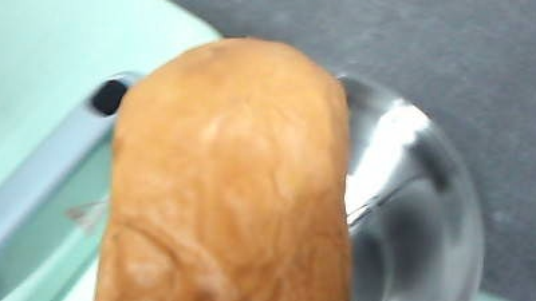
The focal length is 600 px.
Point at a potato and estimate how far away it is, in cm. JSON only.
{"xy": [223, 262], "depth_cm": 9.6}
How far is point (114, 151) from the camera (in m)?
0.113
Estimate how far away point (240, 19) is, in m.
0.469
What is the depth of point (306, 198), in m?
0.103
